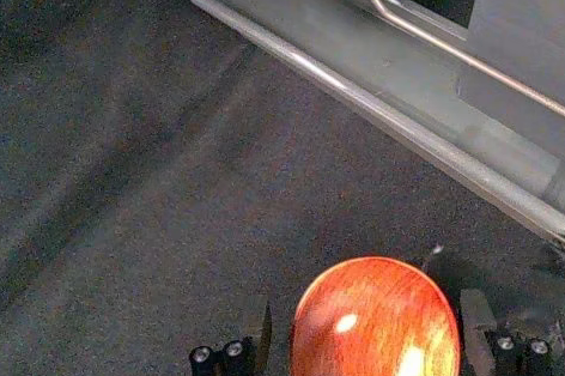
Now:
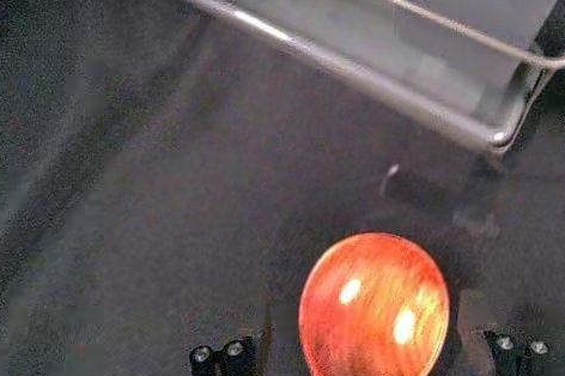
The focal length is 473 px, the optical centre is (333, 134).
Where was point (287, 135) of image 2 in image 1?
[320, 192]
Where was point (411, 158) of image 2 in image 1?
[461, 237]
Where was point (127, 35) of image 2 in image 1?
[167, 61]
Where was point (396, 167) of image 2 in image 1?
[443, 246]
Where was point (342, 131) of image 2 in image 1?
[384, 194]
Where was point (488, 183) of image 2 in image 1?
[556, 282]
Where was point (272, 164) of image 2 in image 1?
[298, 223]
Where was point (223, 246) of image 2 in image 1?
[231, 311]
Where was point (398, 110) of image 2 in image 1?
[451, 178]
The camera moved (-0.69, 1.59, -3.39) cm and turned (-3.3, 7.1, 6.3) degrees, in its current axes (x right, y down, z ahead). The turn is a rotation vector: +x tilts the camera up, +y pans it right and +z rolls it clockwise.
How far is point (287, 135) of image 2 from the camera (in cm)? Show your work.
In image 1: (320, 192)
Lens distortion: small
Without the rotation = (320, 192) rotated by (3.3, -7.1, -6.3) degrees = (266, 169)
Shift in y = 169 - 135 = 34 px
Pixels from centre = 169 - 134 = 35 px
Depth = (focal length * move down - pixels from centre * move ahead) / shift = (473 * 1.59 - 35 * (-3.39)) / 34 = (752.07 - (-118.65)) / 34 = 870.72 / 34 = 25.6 cm
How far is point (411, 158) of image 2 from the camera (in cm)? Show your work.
In image 1: (461, 237)
Lens distortion: small
Without the rotation = (461, 237) rotated by (3.3, -7.1, -6.3) degrees = (408, 196)
Shift in y = 196 - 158 = 38 px
Pixels from centre = 196 - 134 = 62 px
Depth = (focal length * move down - pixels from centre * move ahead) / shift = (473 * 1.59 - 62 * (-3.39)) / 38 = (752.07 - (-210.18)) / 38 = 962.25 / 38 = 25.3 cm
